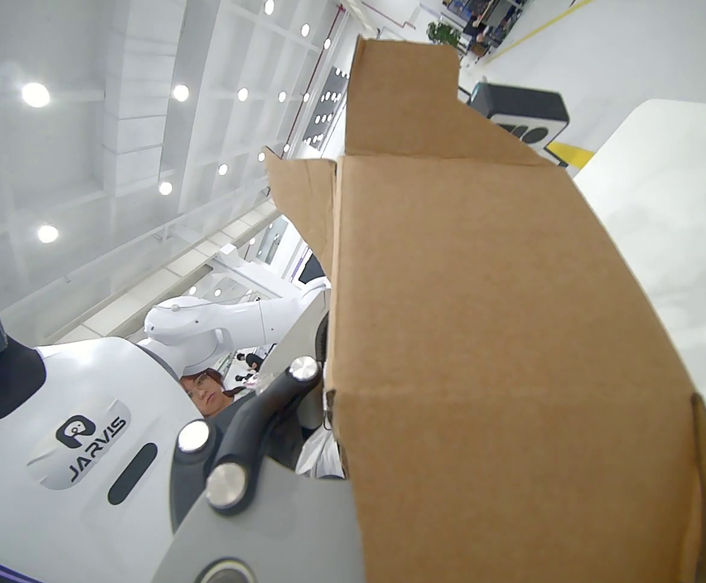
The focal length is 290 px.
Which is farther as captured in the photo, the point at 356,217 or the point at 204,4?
the point at 204,4

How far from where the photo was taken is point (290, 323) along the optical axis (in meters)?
0.556

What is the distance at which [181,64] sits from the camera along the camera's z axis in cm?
370.3

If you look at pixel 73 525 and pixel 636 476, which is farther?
pixel 73 525

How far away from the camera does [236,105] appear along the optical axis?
4.631 meters

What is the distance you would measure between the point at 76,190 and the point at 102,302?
1.651 m

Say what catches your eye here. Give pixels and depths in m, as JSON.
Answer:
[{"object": "carton", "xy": [501, 356], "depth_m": 0.061}]

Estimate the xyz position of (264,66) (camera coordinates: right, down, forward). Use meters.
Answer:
(-1.512, -3.829, 4.592)

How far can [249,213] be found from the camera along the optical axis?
20.876ft

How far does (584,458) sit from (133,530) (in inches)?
17.11

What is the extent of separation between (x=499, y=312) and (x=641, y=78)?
181.5cm

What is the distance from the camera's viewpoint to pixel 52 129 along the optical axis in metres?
2.891

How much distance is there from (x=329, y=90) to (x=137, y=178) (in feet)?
12.997

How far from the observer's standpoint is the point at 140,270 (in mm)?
4680

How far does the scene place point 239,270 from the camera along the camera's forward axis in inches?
217.35

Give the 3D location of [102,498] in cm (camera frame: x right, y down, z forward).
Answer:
(-26.0, 21.6, 27.5)

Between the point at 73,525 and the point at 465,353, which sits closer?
the point at 465,353

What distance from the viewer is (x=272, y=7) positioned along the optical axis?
3809mm
